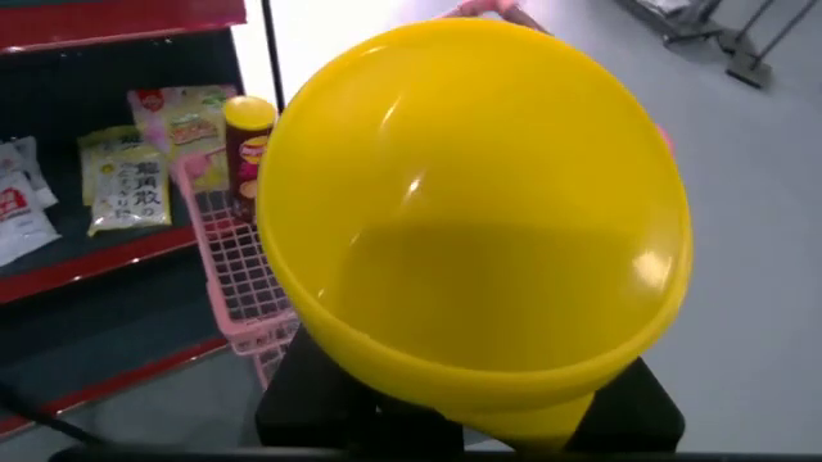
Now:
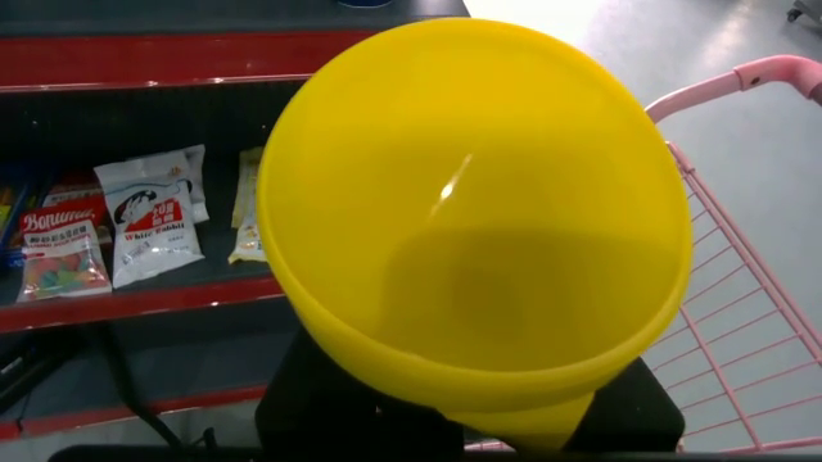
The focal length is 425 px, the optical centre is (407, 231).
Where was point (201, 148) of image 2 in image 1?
[30, 139]
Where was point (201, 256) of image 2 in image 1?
[57, 235]
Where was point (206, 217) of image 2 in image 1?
[54, 201]
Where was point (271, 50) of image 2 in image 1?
[67, 21]
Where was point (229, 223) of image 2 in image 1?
[80, 203]
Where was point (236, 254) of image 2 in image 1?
[95, 227]
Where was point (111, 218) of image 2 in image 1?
out of view
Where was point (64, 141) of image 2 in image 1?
out of view
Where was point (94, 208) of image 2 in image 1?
out of view
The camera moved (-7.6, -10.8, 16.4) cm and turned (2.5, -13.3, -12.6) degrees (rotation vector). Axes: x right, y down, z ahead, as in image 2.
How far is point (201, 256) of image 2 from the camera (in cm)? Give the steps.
In image 1: (57, 235)
Lens distortion: small
With the camera's turn undone = (57, 235) rotated by (-2.5, 13.3, 12.6) degrees = (202, 196)
Disparity in y = 196 - 256 = -60 px
Pixels from centre = 196 - 231 = -35 px
Depth = (focal length × move down - pixels from centre × move ahead) / disparity = (425 × (-10.8) - (-35) × 16.4) / (-60) = (-4590 - (-574)) / (-60) = -4016 / (-60) = 66.9 cm
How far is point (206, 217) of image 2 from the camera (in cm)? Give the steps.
In image 1: (54, 201)
Lens distortion: small
With the camera's turn undone = (54, 201) rotated by (-2.5, 13.3, 12.6) degrees = (207, 167)
Disparity in y = 167 - 217 = -50 px
Pixels from centre = 167 - 231 = -64 px
Depth = (focal length × move down - pixels from centre × move ahead) / disparity = (425 × (-10.8) - (-64) × 16.4) / (-50) = (-4590 - (-1049.6)) / (-50) = -3540.4 / (-50) = 70.8 cm
